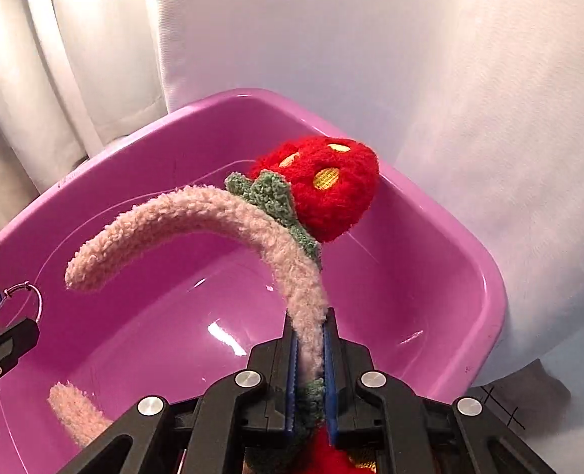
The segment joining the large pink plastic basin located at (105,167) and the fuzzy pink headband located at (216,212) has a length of 11.6 cm.
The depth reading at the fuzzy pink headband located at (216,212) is 11.8 cm.
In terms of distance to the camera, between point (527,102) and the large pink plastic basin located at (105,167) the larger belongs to the large pink plastic basin located at (105,167).
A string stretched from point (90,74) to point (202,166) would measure 27.3 cm.
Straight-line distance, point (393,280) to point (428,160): 8.9 cm.
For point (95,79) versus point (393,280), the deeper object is point (95,79).
